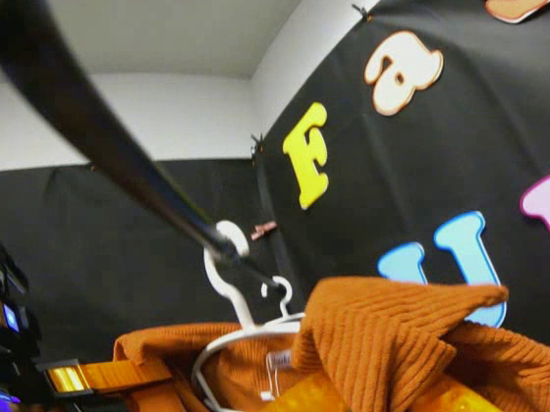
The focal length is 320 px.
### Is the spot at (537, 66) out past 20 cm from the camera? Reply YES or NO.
YES

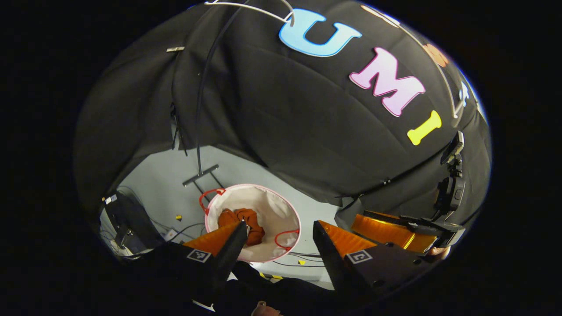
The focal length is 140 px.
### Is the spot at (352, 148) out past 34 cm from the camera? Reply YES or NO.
YES

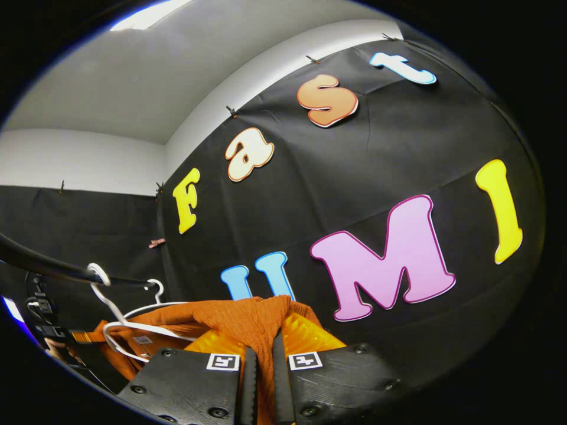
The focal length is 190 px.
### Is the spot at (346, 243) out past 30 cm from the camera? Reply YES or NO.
YES

